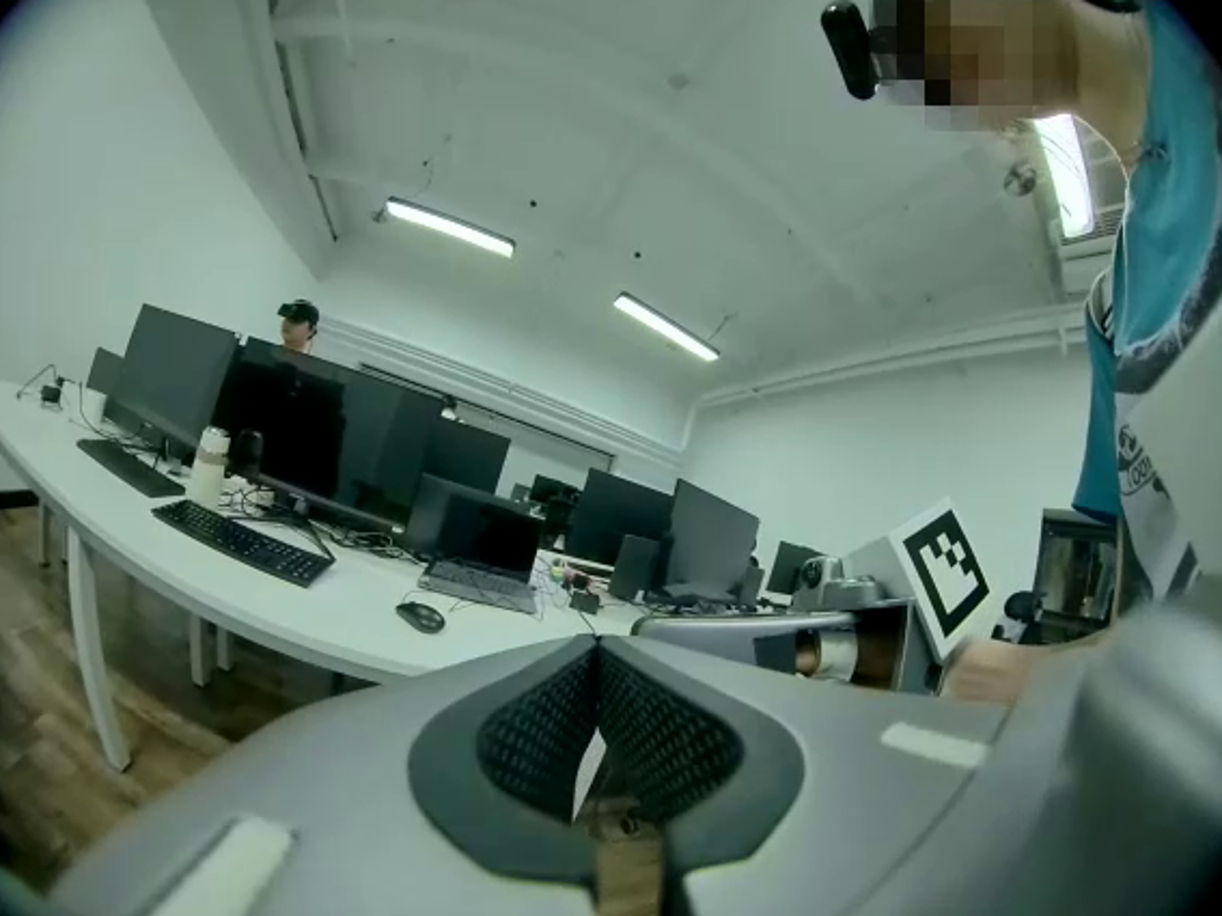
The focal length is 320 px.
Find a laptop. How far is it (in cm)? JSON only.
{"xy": [485, 548], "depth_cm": 97.5}
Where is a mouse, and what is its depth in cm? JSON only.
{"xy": [423, 617], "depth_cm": 54.7}
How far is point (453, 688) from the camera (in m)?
0.067
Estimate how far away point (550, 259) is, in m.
2.918
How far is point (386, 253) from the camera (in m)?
2.867
